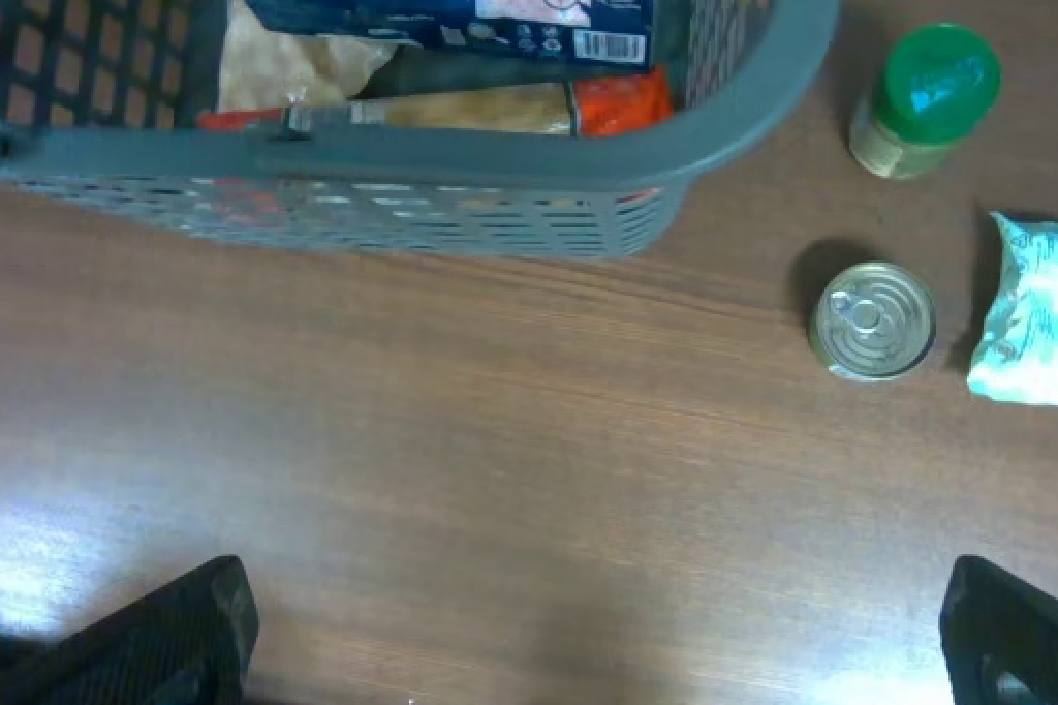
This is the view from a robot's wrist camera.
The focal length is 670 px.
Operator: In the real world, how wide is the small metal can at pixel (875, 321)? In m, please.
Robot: My estimate is 0.078m.
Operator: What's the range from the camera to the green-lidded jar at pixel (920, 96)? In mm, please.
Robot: Maybe 391mm.
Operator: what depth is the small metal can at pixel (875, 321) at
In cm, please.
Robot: Its depth is about 43.0cm.
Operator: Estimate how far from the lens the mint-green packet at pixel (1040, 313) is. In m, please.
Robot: It's 0.421m away.
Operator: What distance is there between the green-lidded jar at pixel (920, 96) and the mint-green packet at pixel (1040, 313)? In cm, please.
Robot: Straight line: 15.8cm.
